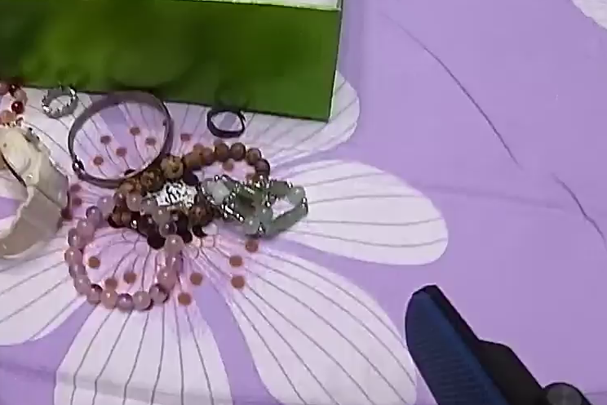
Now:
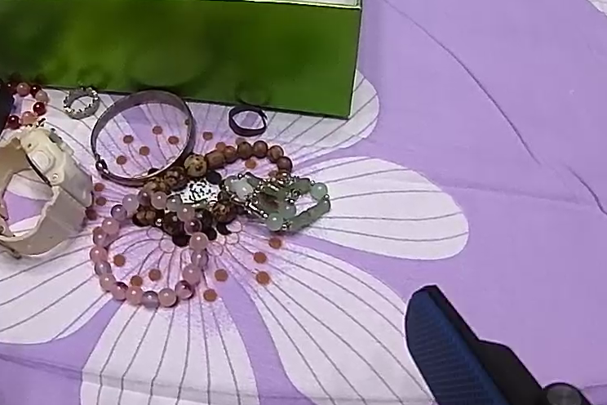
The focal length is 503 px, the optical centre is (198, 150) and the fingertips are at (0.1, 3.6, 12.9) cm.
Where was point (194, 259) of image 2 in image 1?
[170, 262]
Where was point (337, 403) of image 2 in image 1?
out of view
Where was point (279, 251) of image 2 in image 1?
[255, 254]
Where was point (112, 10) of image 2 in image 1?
[94, 9]
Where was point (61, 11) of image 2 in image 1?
[42, 10]
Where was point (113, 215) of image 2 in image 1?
[89, 217]
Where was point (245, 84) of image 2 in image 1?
[225, 85]
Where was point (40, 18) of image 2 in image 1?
[21, 16]
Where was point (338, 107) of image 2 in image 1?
[319, 109]
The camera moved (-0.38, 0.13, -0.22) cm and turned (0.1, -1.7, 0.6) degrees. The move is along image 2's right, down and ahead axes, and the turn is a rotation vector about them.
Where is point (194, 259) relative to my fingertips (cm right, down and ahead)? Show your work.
Match in image 1: (170, 262)
Lens distortion: small
Without the rotation = (170, 262) rotated by (-0.1, 1.7, -0.6) degrees = (186, 263)
Disparity in x = 186 − 194 = -8 px, too small to triangulate
Estimated depth ≈ 22.0 cm
Right of the camera = (x − centre x) × depth / focal length = (194 − 198) × 22.0 / 503 = -0.2 cm
Down from the camera = (y − centre y) × depth / focal length = (259 − 150) × 22.0 / 503 = 4.8 cm
Offset = (right, down, depth) − fingertips = (-0.2, 4.8, 22.0) − (0.1, 3.6, 12.9) = (-0.3, 1.2, 9.1) cm
Between the fingers? no
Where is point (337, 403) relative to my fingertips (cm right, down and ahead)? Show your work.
Match in image 1: out of view, so can't triangulate
Estimated depth ≈ 17.7 cm
Right of the camera ≈ 5.6 cm
Down from the camera ≈ 10.1 cm
Offset = (right, down, depth) − fingertips = (5.6, 10.1, 17.7) − (0.1, 3.6, 12.9) = (5.5, 6.5, 4.8) cm
Between the fingers? no
